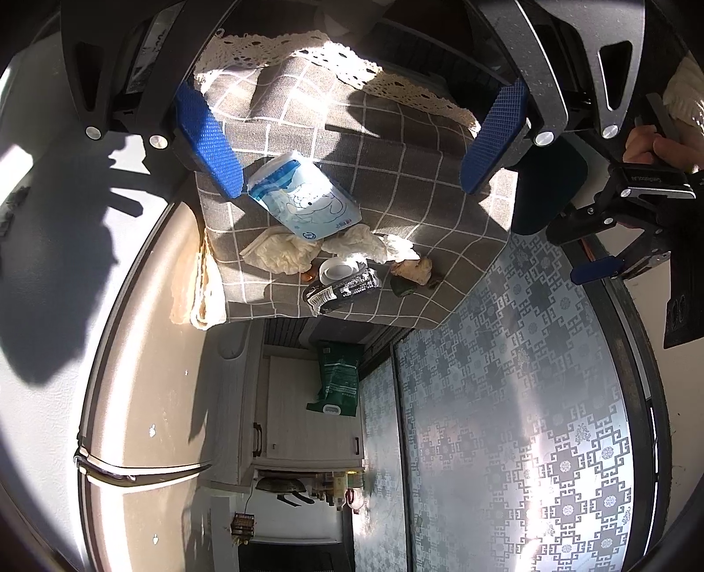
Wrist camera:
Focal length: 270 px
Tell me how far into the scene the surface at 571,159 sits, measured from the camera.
366 mm
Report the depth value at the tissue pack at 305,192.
167 mm
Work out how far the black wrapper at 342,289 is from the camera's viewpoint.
253 mm
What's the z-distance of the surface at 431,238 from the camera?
249 mm
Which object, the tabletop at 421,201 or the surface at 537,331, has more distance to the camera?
the surface at 537,331
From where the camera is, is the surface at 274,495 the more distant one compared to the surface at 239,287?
yes
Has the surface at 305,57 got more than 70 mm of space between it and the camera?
yes
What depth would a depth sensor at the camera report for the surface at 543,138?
62 mm
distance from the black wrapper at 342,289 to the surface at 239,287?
123 mm
